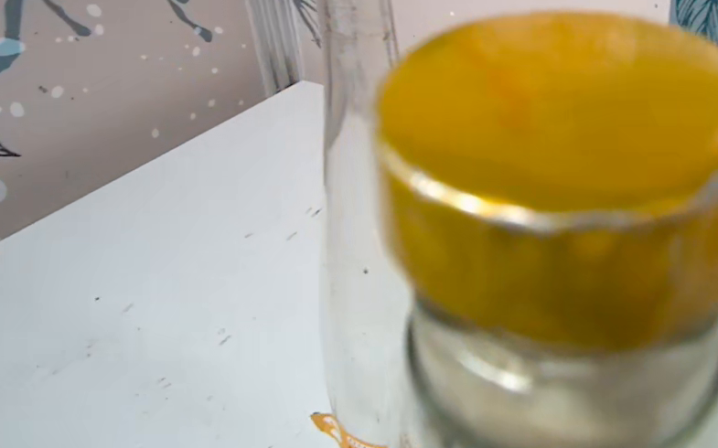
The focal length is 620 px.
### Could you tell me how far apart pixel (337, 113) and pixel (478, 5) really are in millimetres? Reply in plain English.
approx 504 mm

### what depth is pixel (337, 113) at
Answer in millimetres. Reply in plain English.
Pixel (337, 113) sits about 257 mm away.

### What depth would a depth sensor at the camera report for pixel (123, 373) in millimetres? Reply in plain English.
It's 537 mm away.

